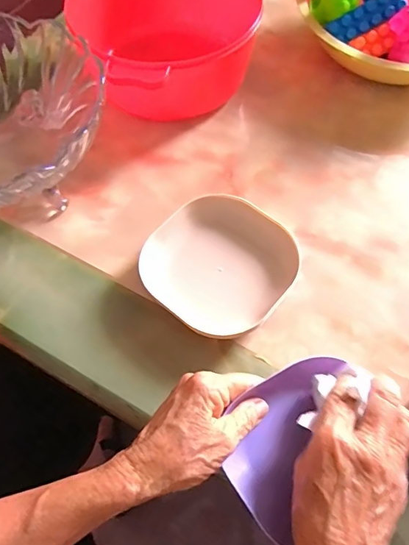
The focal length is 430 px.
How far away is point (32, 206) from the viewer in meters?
0.465

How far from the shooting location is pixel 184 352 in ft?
1.274

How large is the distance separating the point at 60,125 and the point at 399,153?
372 millimetres

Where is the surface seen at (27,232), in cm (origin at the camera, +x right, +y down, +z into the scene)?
(-18.4, -4.2, 45.4)

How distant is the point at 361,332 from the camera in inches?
15.37

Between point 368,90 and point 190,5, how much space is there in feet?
0.831

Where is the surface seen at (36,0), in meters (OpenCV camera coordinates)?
(-0.377, -0.611, 0.972)

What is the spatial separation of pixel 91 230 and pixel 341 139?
0.299 meters

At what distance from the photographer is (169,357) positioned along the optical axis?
38.9 centimetres

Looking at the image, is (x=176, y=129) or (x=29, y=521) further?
(x=176, y=129)

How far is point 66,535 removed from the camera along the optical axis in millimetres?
279

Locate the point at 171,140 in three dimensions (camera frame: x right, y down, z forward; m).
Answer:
(-0.038, -0.154, 0.504)

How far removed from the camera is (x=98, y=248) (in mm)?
439

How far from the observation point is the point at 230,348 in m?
0.387

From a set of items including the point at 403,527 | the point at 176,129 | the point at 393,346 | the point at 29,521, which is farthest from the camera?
the point at 176,129

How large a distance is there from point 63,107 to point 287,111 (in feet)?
0.837

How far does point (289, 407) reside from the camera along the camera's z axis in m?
0.350

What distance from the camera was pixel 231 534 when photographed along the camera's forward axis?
2.466 feet

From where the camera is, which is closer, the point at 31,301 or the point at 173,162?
the point at 31,301

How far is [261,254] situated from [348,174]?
0.157 meters

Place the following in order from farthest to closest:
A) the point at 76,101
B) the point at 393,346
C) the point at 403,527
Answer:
the point at 76,101
the point at 393,346
the point at 403,527

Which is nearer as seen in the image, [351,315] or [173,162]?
[351,315]

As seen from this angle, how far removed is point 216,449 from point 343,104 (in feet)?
1.377
